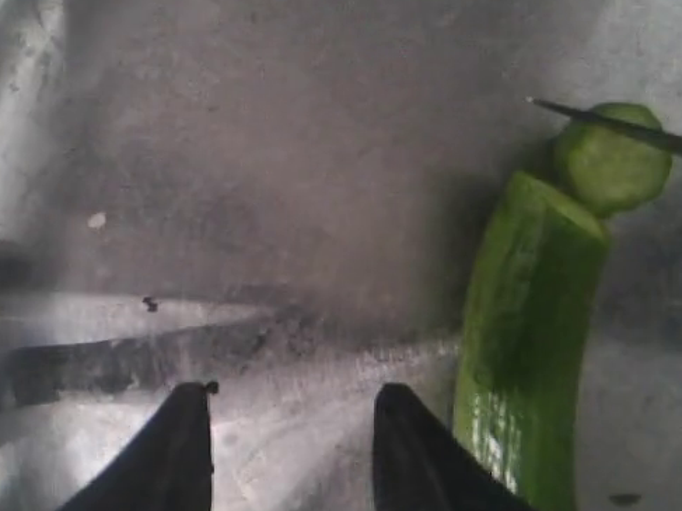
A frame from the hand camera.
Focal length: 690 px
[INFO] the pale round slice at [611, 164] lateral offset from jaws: right 65 millimeters
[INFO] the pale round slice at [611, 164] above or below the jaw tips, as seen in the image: above
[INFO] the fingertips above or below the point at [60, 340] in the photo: below
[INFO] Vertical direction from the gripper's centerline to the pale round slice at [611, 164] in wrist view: up
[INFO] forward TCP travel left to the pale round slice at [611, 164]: 38 millimeters
